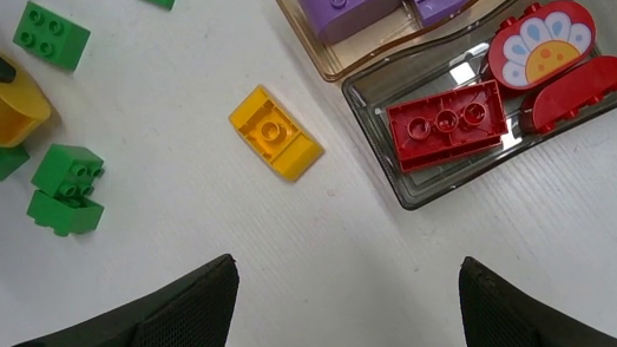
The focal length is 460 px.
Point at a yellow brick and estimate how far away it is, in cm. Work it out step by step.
Location: (262, 120)
Opposite edges: (242, 103), (307, 167)
Apparent size = sqrt((307 - 242)^2 + (167 - 103)^2) = 91 px
Actual size ≈ 5.9 cm
Distance = focal length * actual size / apparent size = 460 * 5.9 / 91 = 29.8 cm
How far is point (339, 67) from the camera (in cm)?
31.4
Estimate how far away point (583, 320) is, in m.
0.306
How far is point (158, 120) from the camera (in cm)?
33.2
